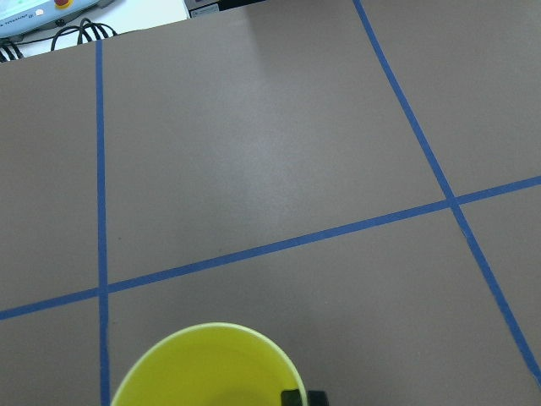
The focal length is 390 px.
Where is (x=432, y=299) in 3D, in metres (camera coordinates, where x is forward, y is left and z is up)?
(0.398, -0.165, -0.100)

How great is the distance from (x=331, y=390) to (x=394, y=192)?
22.5cm

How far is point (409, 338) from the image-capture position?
38.4cm

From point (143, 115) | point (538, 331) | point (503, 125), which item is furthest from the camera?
point (143, 115)

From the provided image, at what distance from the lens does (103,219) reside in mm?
469

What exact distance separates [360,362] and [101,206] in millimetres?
344

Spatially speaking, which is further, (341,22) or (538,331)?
(341,22)

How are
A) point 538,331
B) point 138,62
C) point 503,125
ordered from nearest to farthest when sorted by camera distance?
1. point 538,331
2. point 503,125
3. point 138,62

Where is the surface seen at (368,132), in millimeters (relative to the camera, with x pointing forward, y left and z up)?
(493, -123, 87)

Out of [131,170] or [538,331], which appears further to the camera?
[131,170]

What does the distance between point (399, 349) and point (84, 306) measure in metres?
0.332

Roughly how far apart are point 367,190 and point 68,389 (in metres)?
0.380

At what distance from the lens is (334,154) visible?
18.99 inches

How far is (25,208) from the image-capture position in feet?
1.588

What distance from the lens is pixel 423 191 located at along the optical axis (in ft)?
1.480

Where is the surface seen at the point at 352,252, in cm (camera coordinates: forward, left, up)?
(42.6, -9.0, -5.6)

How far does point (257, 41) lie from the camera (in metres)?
0.577

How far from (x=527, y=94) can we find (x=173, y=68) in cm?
47.9

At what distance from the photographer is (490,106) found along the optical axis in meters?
0.494

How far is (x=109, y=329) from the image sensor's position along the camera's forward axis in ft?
1.348

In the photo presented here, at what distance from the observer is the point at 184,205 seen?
1.535 ft

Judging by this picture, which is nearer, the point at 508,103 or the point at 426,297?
the point at 426,297

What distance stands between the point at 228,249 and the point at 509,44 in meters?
0.474
